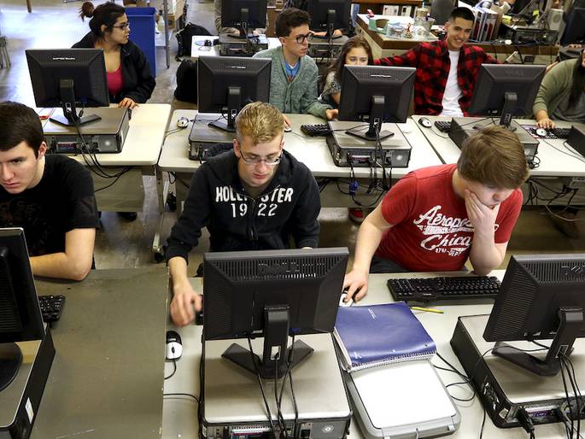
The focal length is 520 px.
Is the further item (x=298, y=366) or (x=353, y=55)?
(x=353, y=55)

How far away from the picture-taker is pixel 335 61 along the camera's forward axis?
10.5 feet

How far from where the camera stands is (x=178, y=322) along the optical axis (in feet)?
4.91

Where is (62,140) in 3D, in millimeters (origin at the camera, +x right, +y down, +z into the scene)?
(-1060, -364, 2384)

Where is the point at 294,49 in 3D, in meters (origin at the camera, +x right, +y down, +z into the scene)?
(0.01, -1.01, 3.09)

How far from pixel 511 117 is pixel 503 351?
1.65 m

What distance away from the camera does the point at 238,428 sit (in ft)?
3.85

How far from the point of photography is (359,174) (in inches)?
99.7

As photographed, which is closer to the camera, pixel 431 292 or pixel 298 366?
pixel 298 366

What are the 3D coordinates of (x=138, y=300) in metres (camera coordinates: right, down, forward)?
(-0.44, 0.23, 1.49)

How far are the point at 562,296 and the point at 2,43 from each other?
19.2 ft

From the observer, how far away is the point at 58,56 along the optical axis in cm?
235

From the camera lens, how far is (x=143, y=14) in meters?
4.95

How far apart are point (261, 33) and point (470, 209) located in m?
3.44

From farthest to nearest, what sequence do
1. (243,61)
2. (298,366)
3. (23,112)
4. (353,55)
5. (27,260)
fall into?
(353,55) → (243,61) → (23,112) → (298,366) → (27,260)

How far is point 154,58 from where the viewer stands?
17.2 feet

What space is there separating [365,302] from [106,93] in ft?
5.43

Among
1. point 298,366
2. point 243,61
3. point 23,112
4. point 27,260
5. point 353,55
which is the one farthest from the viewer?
point 353,55

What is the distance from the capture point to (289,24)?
304 centimetres

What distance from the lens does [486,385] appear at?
136cm

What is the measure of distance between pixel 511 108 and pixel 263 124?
1.67 m

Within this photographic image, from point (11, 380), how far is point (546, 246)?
10.1 feet

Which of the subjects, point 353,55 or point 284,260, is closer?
point 284,260
